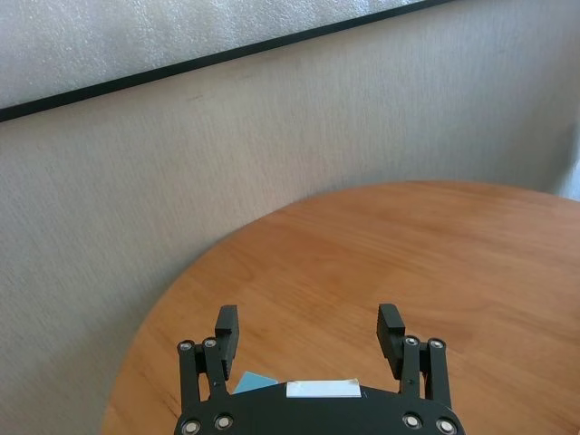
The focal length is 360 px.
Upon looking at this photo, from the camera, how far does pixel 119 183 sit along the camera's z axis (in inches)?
17.60

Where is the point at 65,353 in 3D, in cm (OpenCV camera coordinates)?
(-30.6, 18.5, 49.0)

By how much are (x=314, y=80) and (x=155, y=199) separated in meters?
0.29

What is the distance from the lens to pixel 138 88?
1.374ft

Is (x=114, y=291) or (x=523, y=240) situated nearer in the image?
(x=523, y=240)

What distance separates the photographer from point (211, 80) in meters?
0.46

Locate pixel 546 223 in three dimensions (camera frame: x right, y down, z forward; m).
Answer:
(0.315, 0.003, 0.425)

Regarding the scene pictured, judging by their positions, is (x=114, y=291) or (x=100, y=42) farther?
(x=114, y=291)

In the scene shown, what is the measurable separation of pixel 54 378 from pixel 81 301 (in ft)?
0.41

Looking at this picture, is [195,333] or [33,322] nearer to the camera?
[195,333]

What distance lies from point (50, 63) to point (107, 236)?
21.0 cm

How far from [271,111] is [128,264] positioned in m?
0.30

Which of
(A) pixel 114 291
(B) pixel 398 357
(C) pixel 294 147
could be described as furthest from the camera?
(C) pixel 294 147

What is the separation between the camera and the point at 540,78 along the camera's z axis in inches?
33.50

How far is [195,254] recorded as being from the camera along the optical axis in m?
0.54

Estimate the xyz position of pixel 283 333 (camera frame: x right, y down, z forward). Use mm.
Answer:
(-3, 115, 364)

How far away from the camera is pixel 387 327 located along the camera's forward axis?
6.13 inches

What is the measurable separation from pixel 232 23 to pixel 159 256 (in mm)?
326

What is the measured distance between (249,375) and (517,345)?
0.23m

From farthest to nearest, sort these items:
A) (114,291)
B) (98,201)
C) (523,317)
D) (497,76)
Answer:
1. (497,76)
2. (114,291)
3. (98,201)
4. (523,317)

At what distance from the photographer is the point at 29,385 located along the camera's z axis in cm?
47.9

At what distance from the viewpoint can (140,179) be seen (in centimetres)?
45.9

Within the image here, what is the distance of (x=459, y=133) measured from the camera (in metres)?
0.77
